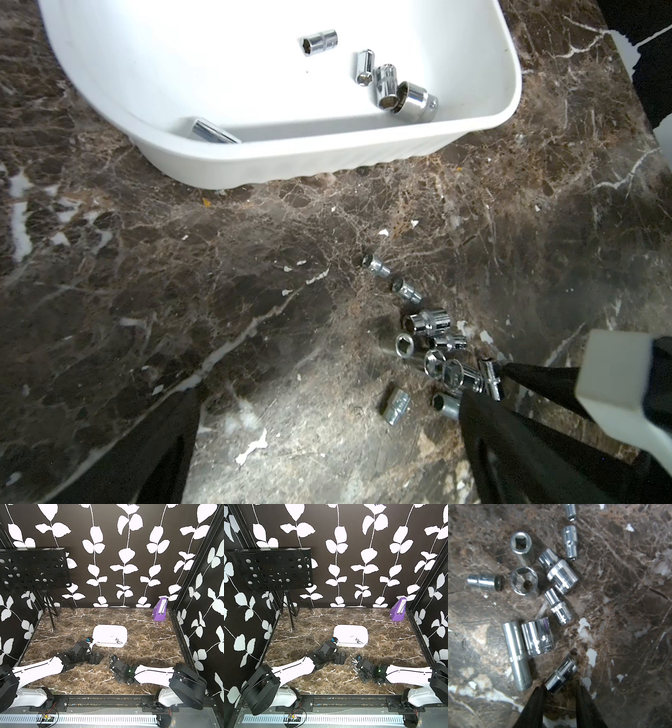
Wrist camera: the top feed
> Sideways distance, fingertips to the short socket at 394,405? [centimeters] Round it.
4 to the right
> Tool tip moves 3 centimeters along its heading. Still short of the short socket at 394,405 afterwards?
yes
